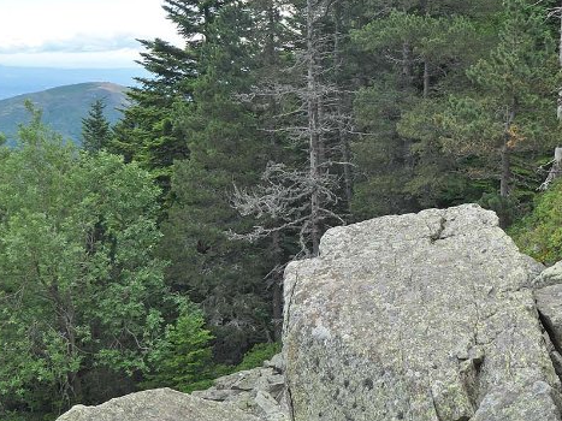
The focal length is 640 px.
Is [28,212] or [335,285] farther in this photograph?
[28,212]

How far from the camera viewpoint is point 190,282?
101 ft

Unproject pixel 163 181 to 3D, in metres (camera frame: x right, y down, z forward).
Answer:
(-6.64, -1.89, 38.41)

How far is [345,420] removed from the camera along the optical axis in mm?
6978

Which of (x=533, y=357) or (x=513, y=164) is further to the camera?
(x=513, y=164)

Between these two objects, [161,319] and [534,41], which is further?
[161,319]

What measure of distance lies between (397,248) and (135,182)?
2164cm

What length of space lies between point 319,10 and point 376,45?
351 cm

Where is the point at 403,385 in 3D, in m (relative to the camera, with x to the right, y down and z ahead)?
(1.27, 1.73, 6.70)

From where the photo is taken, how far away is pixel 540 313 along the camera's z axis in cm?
728

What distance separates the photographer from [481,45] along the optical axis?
75.4 feet

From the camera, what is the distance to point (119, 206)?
28362mm

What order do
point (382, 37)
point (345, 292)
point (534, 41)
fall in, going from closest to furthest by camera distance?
point (345, 292) < point (534, 41) < point (382, 37)

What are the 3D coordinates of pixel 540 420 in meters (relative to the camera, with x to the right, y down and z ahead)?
(2.30, 1.82, 5.72)

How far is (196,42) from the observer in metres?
40.4

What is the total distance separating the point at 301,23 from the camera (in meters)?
29.0

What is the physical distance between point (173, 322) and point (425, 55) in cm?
1582

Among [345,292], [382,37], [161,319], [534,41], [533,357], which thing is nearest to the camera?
[533,357]

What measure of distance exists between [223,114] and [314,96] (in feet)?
17.7

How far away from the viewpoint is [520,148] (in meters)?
20.2

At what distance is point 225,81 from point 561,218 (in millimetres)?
18141

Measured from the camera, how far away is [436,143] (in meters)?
23.8

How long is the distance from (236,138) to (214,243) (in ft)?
15.8
